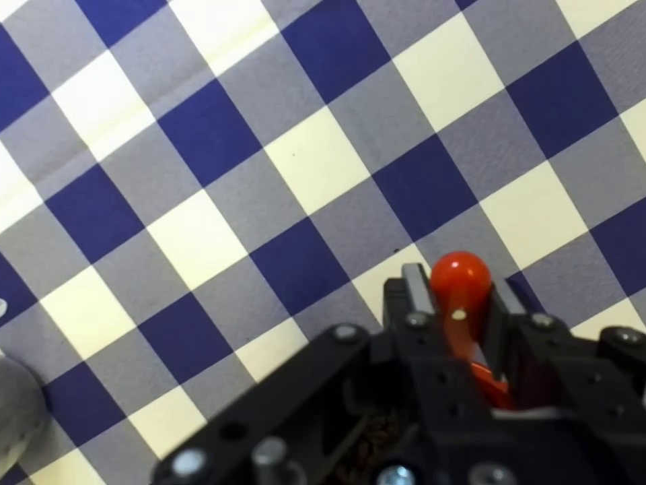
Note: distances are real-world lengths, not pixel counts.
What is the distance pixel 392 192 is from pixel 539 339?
0.152 m

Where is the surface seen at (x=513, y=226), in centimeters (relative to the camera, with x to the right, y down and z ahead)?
(10.1, -0.8, 25.6)

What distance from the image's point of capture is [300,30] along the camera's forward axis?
0.252 metres

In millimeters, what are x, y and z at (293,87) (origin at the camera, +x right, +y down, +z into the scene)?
(-15, -81, 258)

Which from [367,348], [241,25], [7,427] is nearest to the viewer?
[367,348]

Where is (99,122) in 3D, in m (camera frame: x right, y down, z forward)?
(-0.120, -0.065, 0.275)

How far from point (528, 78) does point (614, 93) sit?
0.043 meters

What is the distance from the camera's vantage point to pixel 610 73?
23.5 cm

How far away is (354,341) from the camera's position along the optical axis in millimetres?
115

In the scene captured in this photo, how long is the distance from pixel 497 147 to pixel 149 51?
0.188 metres

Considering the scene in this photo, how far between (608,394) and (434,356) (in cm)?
3.4

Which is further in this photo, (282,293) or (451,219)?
(282,293)

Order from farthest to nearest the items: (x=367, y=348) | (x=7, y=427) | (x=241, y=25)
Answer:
(x=7, y=427) > (x=241, y=25) > (x=367, y=348)

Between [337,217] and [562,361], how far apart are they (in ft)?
0.576

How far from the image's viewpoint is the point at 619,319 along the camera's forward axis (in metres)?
0.257

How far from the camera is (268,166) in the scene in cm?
26.7

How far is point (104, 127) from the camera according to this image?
0.275 meters

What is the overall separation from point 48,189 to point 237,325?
0.130m

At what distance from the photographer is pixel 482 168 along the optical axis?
252mm

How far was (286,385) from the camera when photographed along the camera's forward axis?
0.101m

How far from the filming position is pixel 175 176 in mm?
275

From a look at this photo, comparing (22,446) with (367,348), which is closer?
(367,348)
